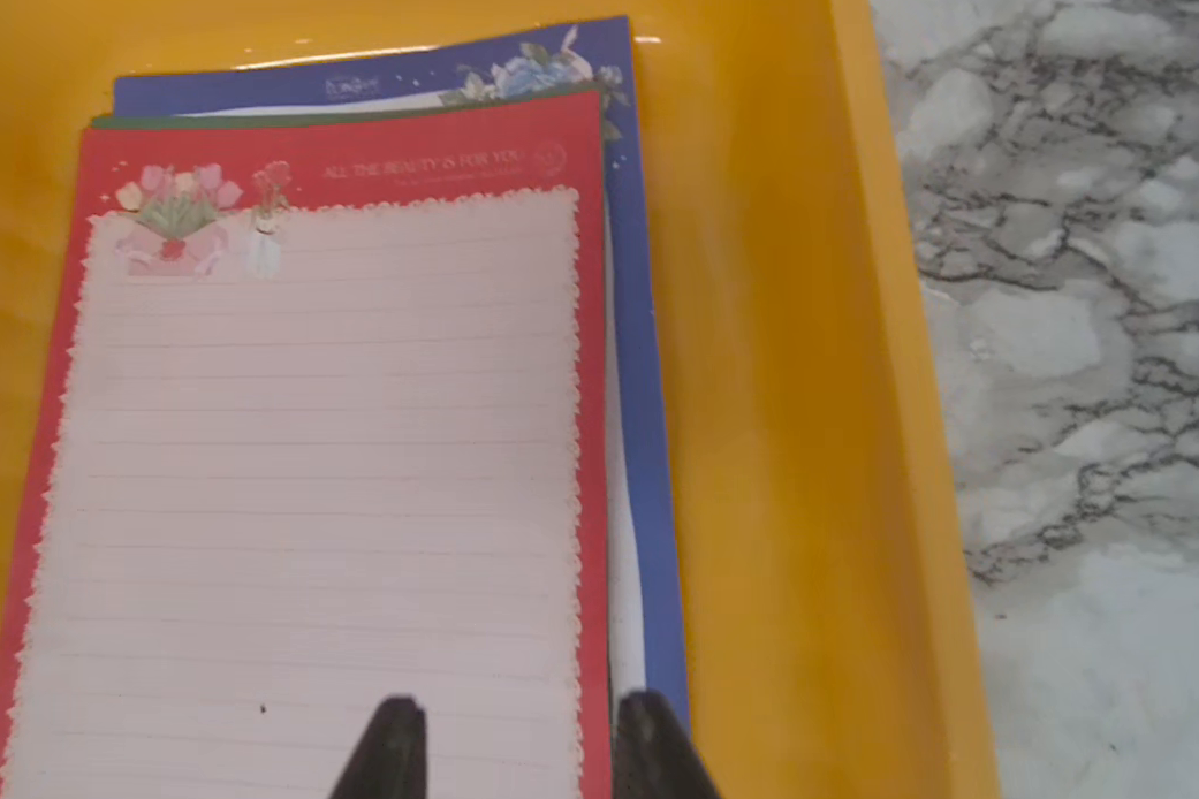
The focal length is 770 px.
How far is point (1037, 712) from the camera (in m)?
0.19
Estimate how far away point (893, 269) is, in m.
0.15
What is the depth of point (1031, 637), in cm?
19.1
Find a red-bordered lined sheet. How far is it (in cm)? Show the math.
Pixel: (312, 527)
Endpoints: (16, 546), (604, 546)
Apparent size = 604 − 16 = 588 px
True size ≈ 16.6 cm
Distance from the camera = focal length × true size / apparent size = 770 × 16.6 / 588 = 21.7 cm
